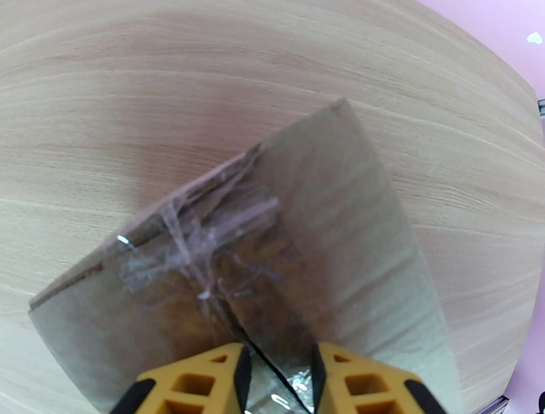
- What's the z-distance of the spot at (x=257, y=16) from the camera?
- About 24.0 cm from the camera.
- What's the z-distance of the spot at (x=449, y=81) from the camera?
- About 29.8 cm from the camera.
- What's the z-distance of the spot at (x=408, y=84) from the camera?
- About 28.0 cm from the camera.
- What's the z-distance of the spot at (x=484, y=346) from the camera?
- About 32.7 cm from the camera.
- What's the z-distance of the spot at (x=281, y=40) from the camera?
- About 24.6 cm from the camera.
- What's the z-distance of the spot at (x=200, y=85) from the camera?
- About 23.0 cm from the camera.
